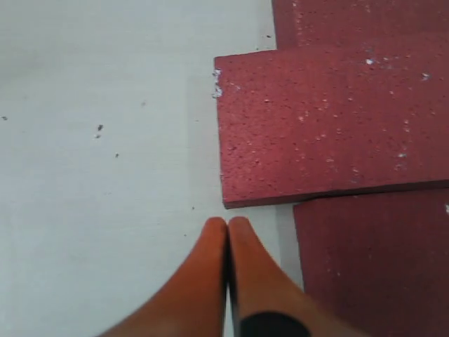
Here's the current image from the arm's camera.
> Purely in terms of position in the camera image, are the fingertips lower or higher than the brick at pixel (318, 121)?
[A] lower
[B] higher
A
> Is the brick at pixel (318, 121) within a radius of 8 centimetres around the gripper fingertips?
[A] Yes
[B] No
B
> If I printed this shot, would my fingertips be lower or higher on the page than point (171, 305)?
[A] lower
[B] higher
B
